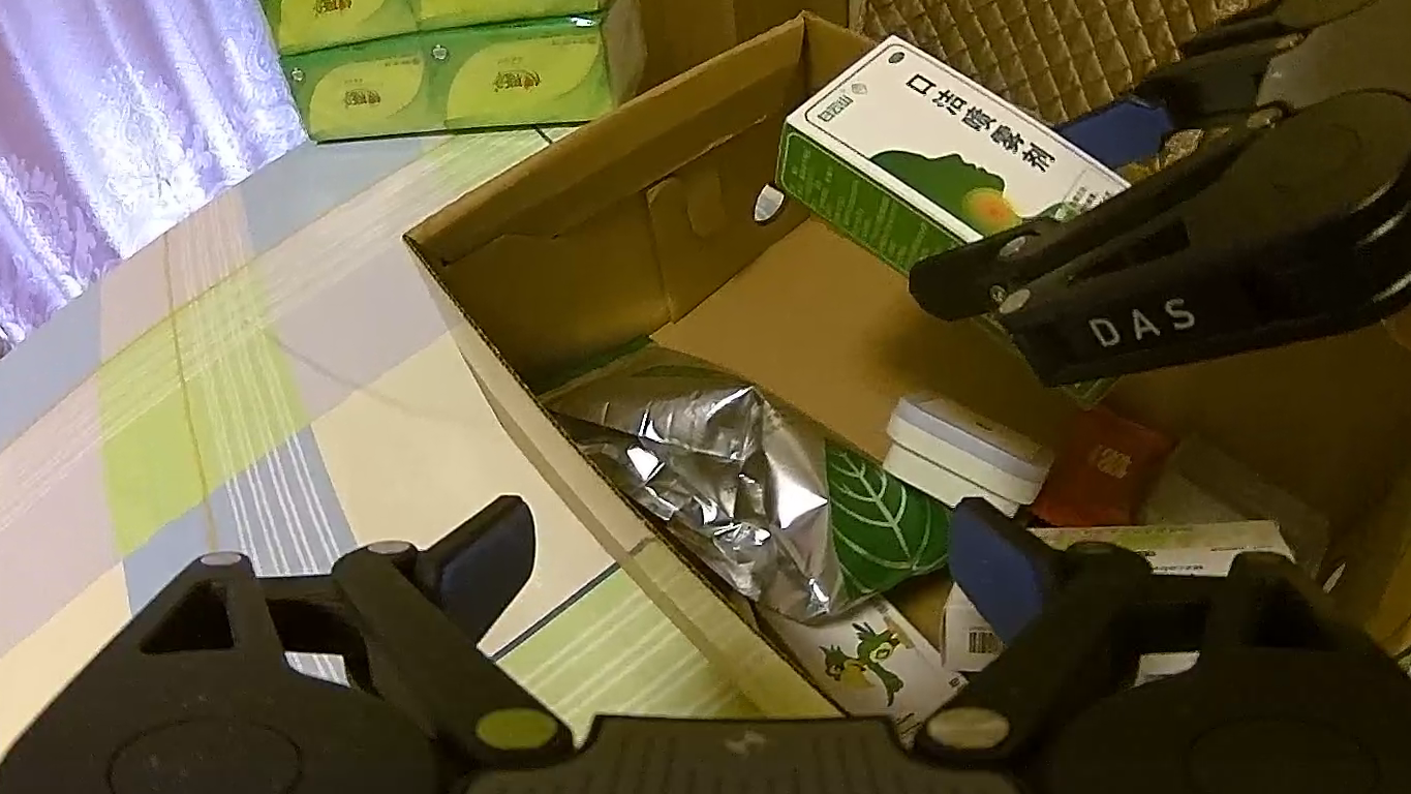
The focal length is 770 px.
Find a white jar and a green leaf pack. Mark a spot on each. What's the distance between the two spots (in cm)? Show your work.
White jar: pixel (969, 451), depth ≈ 26.5 cm
Green leaf pack: pixel (886, 520), depth ≈ 26.1 cm
Offset in the image plane ≈ 3.8 cm
Depth offset = 26.5 − 26.1 = 0.4 cm
Distance = √(offset in the image plane² + depth offset²) = √(3.8² + 0.4²) = 3.8 cm
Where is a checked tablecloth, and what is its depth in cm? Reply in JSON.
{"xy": [193, 386], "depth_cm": 38.3}
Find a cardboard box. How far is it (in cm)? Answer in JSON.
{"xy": [555, 179], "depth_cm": 29.0}
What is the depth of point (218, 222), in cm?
48.9
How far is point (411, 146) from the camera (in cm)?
52.2
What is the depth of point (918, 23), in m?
0.784
